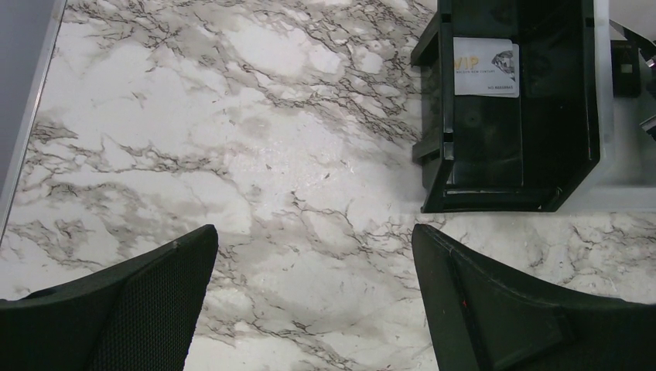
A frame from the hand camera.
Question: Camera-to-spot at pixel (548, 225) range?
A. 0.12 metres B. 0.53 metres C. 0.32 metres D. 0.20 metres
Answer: C

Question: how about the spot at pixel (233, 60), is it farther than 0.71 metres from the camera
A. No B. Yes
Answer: A

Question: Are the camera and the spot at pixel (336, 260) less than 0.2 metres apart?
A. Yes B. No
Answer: B

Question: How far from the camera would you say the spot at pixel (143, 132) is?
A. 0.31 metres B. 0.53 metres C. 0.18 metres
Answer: A

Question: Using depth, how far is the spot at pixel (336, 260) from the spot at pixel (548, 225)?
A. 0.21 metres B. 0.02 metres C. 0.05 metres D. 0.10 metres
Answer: A

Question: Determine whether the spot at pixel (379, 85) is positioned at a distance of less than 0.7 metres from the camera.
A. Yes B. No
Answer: A

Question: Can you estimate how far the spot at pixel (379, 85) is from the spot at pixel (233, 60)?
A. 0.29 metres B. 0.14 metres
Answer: B

